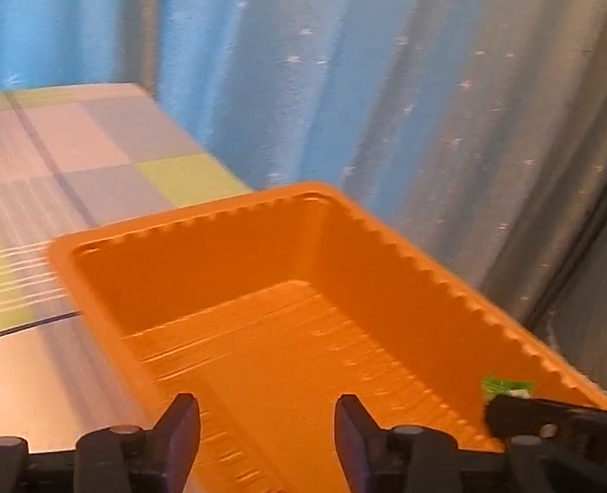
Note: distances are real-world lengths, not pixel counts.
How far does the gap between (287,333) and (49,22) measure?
22.90 inches

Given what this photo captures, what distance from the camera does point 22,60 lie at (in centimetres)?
66.3

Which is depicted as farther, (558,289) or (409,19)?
(558,289)

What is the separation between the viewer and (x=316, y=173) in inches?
37.27

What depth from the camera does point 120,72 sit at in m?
0.675

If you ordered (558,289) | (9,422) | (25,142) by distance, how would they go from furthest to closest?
(558,289) > (25,142) > (9,422)

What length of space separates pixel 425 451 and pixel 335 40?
2.462 ft

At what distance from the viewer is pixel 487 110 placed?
96.8 centimetres

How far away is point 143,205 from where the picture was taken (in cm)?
43.5

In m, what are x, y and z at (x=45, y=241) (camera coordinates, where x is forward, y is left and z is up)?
(0.364, 0.186, 0.005)

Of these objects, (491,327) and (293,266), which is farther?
(293,266)

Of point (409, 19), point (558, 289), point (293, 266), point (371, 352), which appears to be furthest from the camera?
point (558, 289)

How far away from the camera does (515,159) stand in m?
0.982

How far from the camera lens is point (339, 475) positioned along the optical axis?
274 millimetres

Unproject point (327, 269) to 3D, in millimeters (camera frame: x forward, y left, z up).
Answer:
(394, -18, -16)

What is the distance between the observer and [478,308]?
323 millimetres

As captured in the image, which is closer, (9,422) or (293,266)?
(9,422)

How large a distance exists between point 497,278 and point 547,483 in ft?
4.333

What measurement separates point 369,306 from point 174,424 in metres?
0.272

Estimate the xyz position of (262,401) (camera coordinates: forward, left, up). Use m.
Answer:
(0.304, 0.023, -0.089)

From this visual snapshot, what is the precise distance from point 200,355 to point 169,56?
542mm

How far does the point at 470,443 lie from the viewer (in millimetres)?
311

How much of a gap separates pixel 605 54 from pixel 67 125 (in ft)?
3.367
